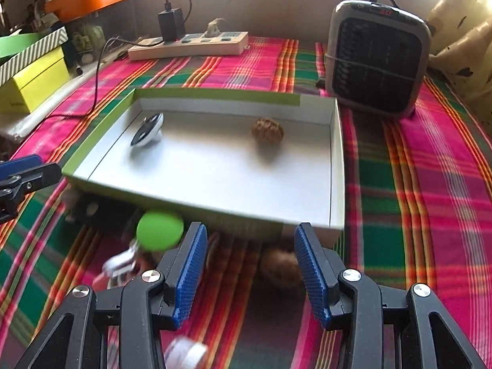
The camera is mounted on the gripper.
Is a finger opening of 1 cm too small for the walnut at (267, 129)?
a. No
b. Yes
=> b
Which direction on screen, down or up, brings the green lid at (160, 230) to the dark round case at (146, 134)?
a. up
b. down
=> a
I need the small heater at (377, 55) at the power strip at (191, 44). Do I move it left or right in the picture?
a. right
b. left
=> b
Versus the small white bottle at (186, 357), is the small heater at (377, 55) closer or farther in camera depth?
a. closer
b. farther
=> b
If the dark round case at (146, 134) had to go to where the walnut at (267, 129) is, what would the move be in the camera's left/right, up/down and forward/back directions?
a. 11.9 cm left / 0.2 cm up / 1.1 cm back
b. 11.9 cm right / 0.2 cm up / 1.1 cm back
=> b
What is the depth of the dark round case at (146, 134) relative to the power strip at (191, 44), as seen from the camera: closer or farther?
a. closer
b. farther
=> a
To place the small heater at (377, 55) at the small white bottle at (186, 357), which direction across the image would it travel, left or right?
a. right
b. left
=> b
